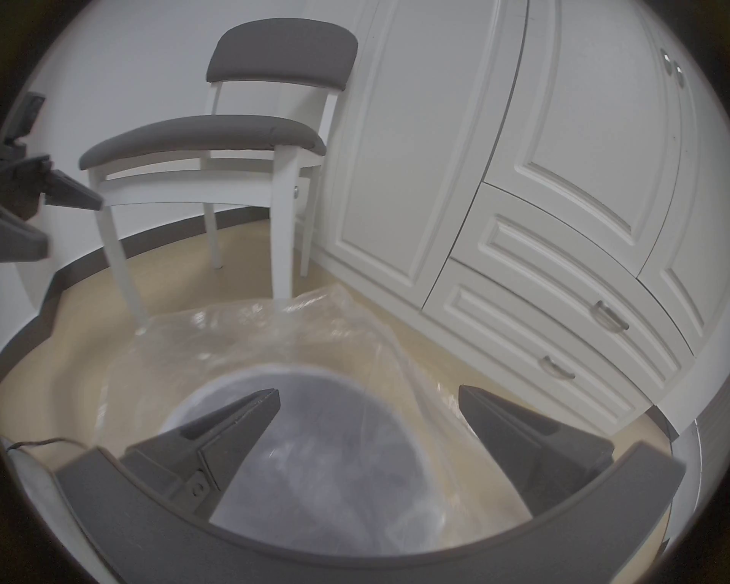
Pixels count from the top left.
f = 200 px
### Is it the spot at [225, 263] or the spot at [419, 232] that's closer to the camera?
A: the spot at [419, 232] B: the spot at [225, 263]
A

### Depth reading at the spot at [437, 312]?
A: 86.2 centimetres B: 142.0 centimetres C: 52.4 centimetres D: 233.9 centimetres
C

### Please tell me the depth of the spot at [472, 316] as seen from the camera.
A: 28.3 centimetres B: 46.8 centimetres
B

### am i right that the spot at [392, 463] is further from camera than the spot at [307, 295]
A: No B: Yes
A

### Where along the depth axis is the spot at [366, 338], counting from the camera?
A: 53.9 centimetres B: 463.4 centimetres C: 226.2 centimetres D: 110.4 centimetres
A

